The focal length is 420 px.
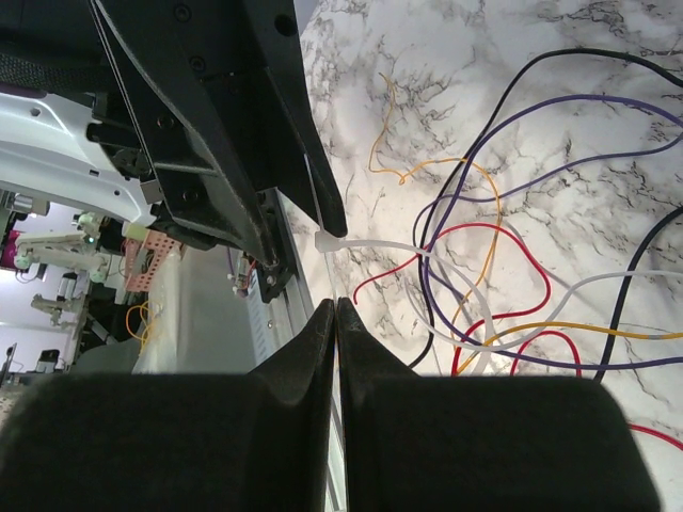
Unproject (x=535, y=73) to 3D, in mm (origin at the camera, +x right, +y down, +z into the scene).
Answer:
(123, -119, 267)

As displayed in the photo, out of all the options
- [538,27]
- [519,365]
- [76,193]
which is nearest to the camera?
[519,365]

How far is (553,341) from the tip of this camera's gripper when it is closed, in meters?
0.14

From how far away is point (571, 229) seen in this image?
0.22 metres

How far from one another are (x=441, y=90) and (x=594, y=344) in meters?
0.23

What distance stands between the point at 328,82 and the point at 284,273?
24.5 centimetres

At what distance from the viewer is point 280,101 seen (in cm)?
13.9

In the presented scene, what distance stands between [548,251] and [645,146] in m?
0.07

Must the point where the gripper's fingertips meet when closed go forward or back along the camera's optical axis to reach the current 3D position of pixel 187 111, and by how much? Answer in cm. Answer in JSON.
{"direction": "back", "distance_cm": 2.4}

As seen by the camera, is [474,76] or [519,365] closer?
[519,365]

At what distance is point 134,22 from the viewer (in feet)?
0.42

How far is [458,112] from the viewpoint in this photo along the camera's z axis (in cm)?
31.6

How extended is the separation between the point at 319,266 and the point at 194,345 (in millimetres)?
396

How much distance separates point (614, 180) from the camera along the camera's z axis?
211mm

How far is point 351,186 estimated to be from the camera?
41.5 cm

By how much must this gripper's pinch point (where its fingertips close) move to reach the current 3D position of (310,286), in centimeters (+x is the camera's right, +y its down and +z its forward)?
(-2.9, 1.1, 28.7)

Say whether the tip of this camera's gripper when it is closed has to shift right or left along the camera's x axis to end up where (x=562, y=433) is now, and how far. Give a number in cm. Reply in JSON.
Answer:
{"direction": "right", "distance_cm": 2.2}

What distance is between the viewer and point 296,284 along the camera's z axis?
0.46 meters

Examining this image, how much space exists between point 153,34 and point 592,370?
0.23m

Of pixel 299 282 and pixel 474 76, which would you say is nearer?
pixel 474 76

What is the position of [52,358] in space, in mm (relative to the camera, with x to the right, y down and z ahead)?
(-2216, 767, 3158)

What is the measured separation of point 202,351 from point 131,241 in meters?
0.53

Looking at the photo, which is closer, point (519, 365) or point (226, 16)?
point (226, 16)

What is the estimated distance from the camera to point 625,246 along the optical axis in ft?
0.65

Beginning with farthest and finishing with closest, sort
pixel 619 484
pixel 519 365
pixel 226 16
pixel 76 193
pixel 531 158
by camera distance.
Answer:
pixel 76 193
pixel 531 158
pixel 519 365
pixel 226 16
pixel 619 484

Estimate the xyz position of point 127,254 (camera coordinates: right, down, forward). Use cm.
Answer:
(-54.5, -1.0, 105.1)

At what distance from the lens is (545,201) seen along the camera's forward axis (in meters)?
0.24
